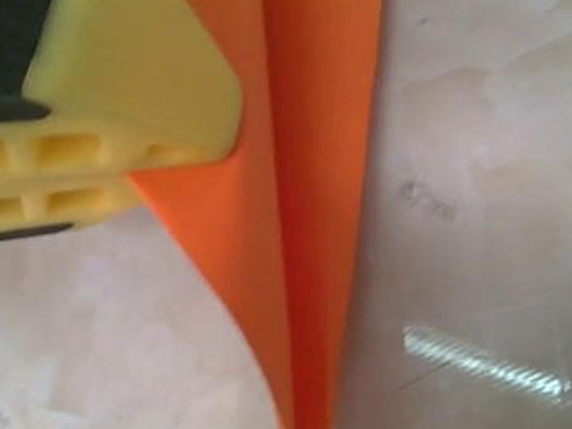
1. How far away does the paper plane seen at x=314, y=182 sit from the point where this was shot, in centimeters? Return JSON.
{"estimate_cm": 14.7}
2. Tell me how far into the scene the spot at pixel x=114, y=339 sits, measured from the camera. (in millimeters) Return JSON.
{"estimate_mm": 172}
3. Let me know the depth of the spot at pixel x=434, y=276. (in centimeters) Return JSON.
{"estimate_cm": 13.7}
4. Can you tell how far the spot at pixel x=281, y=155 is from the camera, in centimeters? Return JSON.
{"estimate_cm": 15.1}
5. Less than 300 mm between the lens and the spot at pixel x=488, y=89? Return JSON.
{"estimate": true}
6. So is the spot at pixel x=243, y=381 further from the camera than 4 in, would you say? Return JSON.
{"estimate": true}
